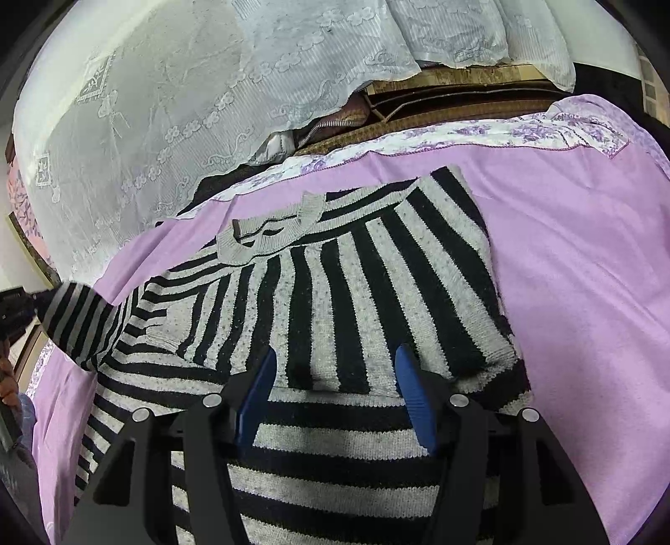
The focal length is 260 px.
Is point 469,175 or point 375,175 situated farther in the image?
point 375,175

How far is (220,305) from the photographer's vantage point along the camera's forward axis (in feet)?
0.71

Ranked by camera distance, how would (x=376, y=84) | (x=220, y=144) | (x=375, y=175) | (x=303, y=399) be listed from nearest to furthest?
(x=303, y=399), (x=375, y=175), (x=376, y=84), (x=220, y=144)

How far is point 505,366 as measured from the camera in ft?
0.30

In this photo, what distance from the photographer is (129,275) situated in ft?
1.31

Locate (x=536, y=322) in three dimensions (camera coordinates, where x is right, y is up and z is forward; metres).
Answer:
(0.110, -0.020, 0.111)

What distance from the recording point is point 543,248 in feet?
0.44

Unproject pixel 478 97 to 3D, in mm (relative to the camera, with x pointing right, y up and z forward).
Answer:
(287, 384, 362)

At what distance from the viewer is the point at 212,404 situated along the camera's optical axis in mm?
71

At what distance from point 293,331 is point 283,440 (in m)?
0.07

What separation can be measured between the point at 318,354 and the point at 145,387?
0.17m

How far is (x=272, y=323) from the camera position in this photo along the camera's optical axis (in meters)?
0.17

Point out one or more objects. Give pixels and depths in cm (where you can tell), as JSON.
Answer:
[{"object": "black-and-grey striped knit sweater", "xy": [335, 294], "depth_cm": 17.4}, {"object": "purple bedsheet", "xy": [586, 260]}, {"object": "white lace cover", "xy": [176, 105]}, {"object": "lifted sleeve", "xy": [79, 323]}]

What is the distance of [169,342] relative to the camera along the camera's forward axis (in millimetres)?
207

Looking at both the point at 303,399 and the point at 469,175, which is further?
the point at 469,175

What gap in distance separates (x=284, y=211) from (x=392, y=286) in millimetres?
191

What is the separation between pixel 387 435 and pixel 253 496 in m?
0.07

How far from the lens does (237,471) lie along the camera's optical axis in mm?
103
